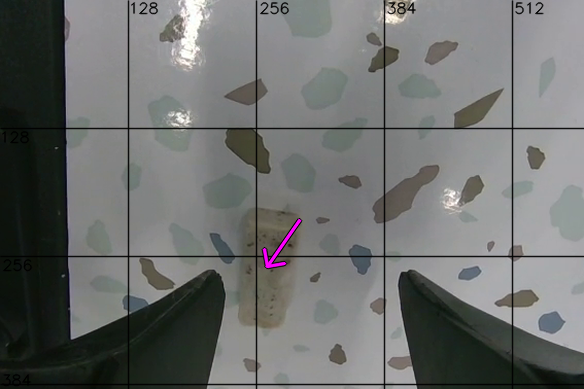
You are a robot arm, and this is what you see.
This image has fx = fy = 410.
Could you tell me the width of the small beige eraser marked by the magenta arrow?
~2.1 centimetres

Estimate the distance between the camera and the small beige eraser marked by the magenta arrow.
~16.0 centimetres

